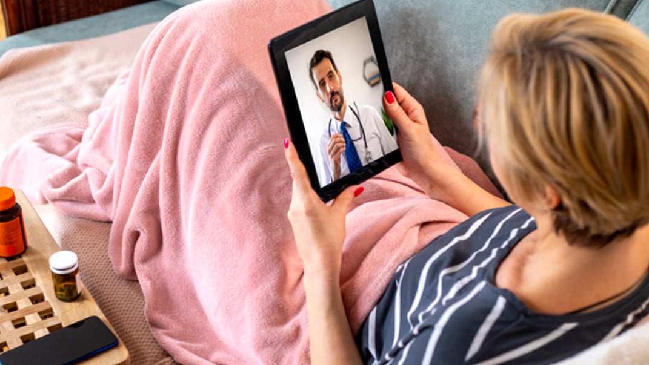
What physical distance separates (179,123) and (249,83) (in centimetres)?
13

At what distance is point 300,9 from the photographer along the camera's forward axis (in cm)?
138

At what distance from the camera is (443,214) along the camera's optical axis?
1.17m

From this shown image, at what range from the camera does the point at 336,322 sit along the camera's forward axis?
1026 mm

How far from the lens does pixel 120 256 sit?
4.50 feet

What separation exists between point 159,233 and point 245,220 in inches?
8.4

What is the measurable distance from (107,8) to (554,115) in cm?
181

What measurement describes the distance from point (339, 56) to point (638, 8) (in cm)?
46

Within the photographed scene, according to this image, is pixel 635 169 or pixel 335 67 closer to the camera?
pixel 635 169

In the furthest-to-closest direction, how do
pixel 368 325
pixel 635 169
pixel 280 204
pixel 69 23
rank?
pixel 69 23 > pixel 280 204 > pixel 368 325 > pixel 635 169

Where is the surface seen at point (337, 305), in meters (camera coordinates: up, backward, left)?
(-0.16, -1.03, -0.02)

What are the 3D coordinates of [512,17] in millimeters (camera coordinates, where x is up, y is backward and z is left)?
(168, -813, -191)

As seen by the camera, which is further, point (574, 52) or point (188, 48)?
point (188, 48)

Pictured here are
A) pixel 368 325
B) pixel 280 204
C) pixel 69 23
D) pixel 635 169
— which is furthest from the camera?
pixel 69 23

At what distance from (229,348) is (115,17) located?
129 centimetres

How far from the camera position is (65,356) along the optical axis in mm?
1055

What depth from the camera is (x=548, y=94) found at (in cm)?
72

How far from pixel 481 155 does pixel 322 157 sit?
16.9 inches

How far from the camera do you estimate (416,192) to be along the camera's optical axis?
1330 millimetres

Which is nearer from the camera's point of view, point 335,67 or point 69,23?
point 335,67

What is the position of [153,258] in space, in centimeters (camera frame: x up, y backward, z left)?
(-13, -134, 29)

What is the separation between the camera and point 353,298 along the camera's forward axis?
3.61 ft

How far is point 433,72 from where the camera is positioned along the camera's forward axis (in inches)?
56.7
